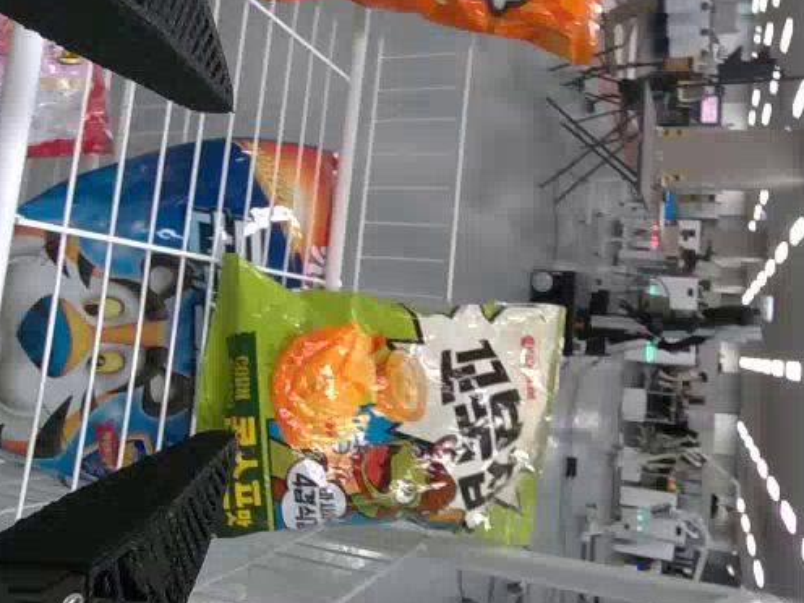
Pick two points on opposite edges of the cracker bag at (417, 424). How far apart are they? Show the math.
Actual size ~ 22.3 cm
Endpoints: (199, 390), (542, 444)
Size in pixels = sqrt((542 - 199)**2 + (444 - 390)**2) = 347 px
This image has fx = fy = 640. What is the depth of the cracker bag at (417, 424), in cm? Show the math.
Distance = focal length * actual size / size in pixels = 640 * 22.3 / 347 = 41.1 cm
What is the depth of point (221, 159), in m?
0.447
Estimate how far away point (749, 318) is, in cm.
416.5
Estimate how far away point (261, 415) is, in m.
0.357
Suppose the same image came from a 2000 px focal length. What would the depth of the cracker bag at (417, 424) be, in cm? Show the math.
Distance = focal length * actual size / size in pixels = 2000 * 22.3 / 347 = 128.5 cm
